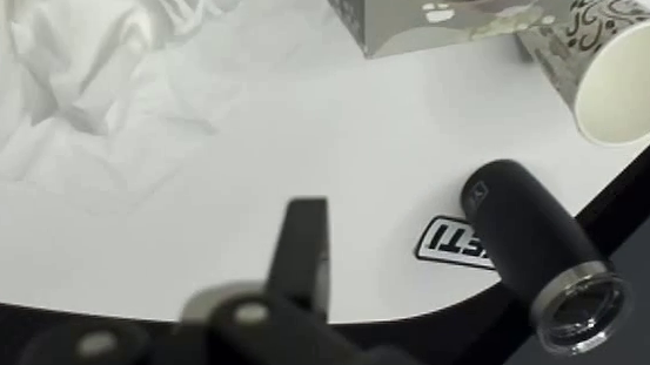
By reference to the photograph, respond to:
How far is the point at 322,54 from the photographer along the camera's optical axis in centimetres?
55.6

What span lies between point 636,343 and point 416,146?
56.96 inches

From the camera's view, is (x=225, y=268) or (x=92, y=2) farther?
(x=225, y=268)

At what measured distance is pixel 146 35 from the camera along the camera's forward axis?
445mm

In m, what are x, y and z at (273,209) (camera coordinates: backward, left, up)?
(-0.626, 0.036, -0.019)

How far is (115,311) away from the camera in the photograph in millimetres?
637

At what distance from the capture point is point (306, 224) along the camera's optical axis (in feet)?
0.475

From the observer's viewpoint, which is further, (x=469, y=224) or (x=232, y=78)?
(x=469, y=224)

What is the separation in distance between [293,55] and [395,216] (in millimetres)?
181

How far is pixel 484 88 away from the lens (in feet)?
2.038

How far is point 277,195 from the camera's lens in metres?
0.620

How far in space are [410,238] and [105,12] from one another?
1.108 ft

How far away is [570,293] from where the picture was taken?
568mm

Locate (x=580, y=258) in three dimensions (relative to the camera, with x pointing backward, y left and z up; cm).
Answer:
(-57.7, -17.3, -5.2)

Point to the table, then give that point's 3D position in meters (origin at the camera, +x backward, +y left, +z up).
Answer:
(343, 147), at (-0.611, -0.014, 0.025)

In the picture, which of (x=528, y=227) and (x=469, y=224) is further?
(x=469, y=224)

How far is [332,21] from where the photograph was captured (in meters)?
0.542

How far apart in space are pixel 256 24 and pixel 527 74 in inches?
8.53
